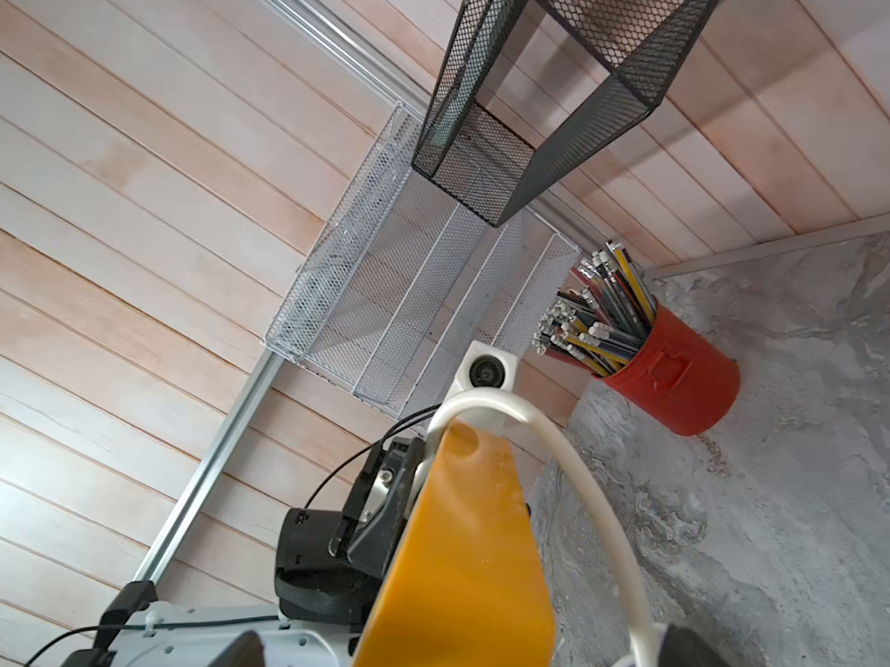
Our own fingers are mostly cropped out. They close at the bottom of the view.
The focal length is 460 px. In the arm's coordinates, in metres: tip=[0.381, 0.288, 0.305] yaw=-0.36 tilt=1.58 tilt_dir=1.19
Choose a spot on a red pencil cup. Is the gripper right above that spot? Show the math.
Red pencil cup: at (683, 382)
Spot straight below the gripper: below the picture
Offset right in the picture ≈ 0.035 m
Offset up in the picture ≈ 0.343 m
Picture right, in the arm's axes = (cos(yaw), sin(yaw)) = (cos(-0.36), sin(-0.36)) = (0.936, -0.352)
Picture up, in the arm's axes = (-sin(yaw), cos(yaw)) = (0.352, 0.936)
Move = offset right × picture right + offset up × picture up = 0.035 × (0.936, -0.352) + 0.343 × (0.352, 0.936) = (0.153, 0.309) m
Goal = tip + move = (0.381, 0.288) + (0.153, 0.309) = (0.534, 0.597) m
Distance to move = √(0.153² + 0.309²) = 0.345 m
Lined up (within 0.02 m)? 0.345 ≥ 0.02, so no
